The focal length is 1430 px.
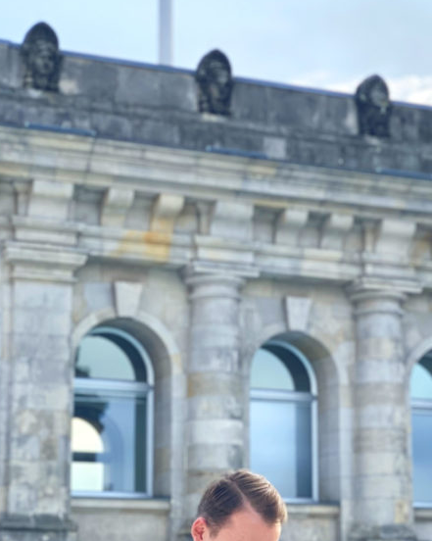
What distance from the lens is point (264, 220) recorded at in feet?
78.3

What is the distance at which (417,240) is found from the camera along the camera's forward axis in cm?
2488

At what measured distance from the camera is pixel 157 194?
22.8 metres

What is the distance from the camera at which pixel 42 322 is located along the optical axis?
21909mm

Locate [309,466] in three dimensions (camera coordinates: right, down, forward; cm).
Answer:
(161, 337, 2452)

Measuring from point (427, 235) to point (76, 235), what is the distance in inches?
250

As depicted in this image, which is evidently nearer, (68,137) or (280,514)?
(280,514)

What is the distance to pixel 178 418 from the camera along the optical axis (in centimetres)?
2296

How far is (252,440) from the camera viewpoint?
24238 millimetres

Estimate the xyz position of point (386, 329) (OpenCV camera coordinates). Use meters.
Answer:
(2.89, 1.00, 24.09)

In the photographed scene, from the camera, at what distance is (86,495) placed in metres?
22.7

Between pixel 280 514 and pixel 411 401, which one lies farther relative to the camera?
pixel 411 401

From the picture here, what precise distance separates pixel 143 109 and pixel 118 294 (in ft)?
10.4

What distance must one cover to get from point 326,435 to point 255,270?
127 inches

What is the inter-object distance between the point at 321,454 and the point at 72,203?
20.2 feet

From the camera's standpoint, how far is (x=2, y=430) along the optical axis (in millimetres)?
21494

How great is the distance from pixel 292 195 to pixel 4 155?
15.6ft

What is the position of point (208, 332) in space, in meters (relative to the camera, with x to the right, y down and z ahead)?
(-0.13, 1.00, 22.97)

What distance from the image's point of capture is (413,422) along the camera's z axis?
25.4 meters

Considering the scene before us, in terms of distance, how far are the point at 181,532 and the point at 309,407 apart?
3.61m

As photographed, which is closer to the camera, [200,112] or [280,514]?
[280,514]
